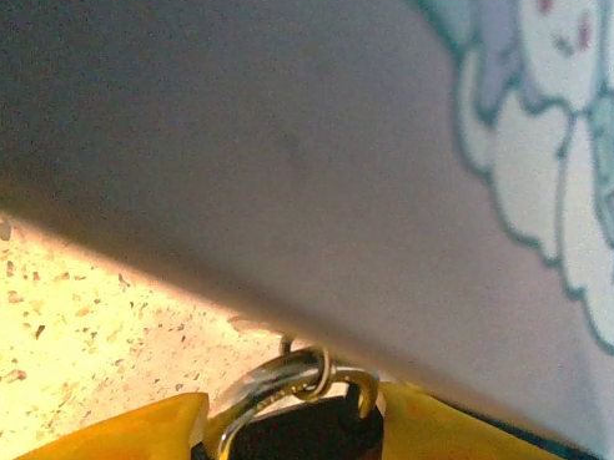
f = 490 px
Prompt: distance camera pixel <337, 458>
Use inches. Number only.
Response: 2.9

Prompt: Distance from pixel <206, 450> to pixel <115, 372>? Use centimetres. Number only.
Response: 8.7

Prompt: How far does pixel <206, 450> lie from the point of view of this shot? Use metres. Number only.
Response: 0.068

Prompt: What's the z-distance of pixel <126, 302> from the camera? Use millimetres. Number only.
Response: 138

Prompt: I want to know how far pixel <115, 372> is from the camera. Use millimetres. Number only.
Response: 143

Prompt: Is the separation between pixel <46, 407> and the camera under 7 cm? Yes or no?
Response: No.

